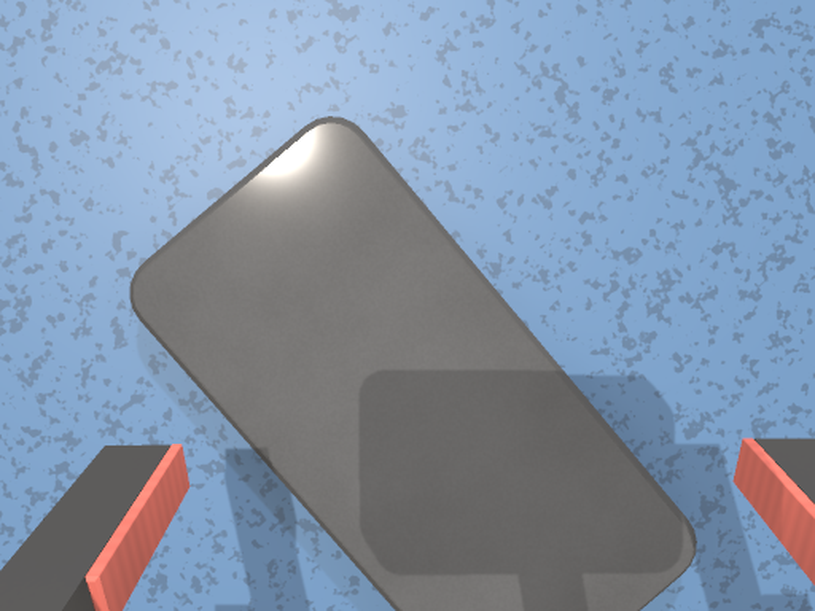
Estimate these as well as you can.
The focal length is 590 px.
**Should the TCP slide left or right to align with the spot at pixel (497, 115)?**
right

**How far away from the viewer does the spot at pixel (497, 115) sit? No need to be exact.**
0.15 m

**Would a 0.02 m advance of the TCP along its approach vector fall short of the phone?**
yes

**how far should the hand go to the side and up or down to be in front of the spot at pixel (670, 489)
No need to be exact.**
0.06 m to the right / 0.04 m down

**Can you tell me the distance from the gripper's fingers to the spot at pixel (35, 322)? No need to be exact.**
0.11 m

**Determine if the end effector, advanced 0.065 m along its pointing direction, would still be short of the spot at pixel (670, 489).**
no

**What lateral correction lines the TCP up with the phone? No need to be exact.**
0.01 m to the left

